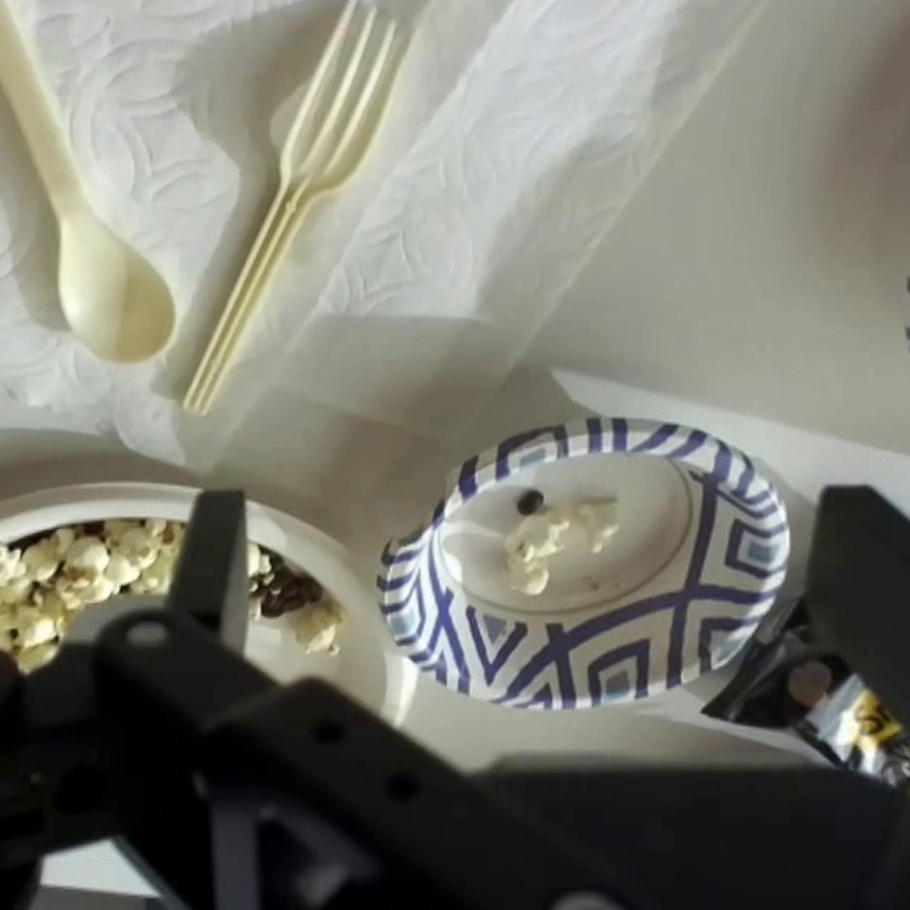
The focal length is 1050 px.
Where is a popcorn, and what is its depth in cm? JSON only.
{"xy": [85, 570], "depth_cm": 39.8}
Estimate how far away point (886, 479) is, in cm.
41.2
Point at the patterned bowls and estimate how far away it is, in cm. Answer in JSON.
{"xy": [617, 653], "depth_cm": 42.9}
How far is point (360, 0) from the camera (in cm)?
28.5
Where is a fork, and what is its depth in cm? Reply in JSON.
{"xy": [296, 194], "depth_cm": 31.8}
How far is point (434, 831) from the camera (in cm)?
7.8
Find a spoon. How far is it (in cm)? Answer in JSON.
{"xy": [52, 155], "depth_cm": 30.0}
